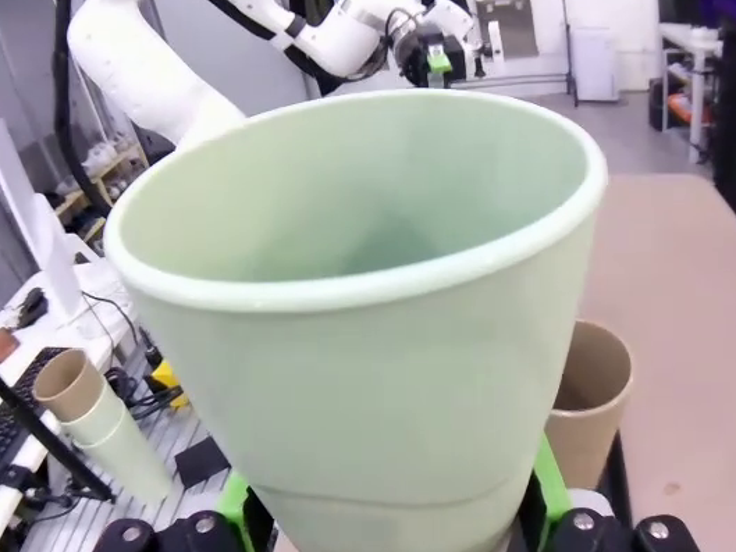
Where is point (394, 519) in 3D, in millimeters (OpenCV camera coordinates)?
(4, 43, 83)

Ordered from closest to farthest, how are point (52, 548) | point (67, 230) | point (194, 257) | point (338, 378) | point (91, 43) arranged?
point (338, 378)
point (194, 257)
point (91, 43)
point (52, 548)
point (67, 230)

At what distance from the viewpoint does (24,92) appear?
2.503m

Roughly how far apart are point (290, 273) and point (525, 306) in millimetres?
75

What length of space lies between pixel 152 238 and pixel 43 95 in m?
3.481

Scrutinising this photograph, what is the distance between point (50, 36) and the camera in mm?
2577

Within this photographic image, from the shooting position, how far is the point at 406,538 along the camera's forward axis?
0.290 ft

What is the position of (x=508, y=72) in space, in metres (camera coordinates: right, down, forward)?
(1.075, -1.599, 3.632)

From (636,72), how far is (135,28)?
155.91 inches

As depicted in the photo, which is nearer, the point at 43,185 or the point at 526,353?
the point at 526,353

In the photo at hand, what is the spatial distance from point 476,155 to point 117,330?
3.168 ft

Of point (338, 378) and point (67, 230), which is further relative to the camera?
point (67, 230)

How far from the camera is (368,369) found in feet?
0.193

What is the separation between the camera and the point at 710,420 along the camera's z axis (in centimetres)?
39.5

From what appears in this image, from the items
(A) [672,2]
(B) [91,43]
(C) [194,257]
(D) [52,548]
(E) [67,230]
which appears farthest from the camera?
(A) [672,2]

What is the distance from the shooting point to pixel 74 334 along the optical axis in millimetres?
932

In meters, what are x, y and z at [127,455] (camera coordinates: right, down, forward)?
(-0.314, 0.226, 0.574)

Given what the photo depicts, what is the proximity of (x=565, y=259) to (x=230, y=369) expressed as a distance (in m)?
0.045

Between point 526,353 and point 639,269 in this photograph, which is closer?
point 526,353

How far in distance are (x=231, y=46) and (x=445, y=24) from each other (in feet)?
11.859

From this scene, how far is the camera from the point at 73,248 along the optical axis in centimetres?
101.0

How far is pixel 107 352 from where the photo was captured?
86.6 centimetres

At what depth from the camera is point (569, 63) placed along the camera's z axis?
3.408 m
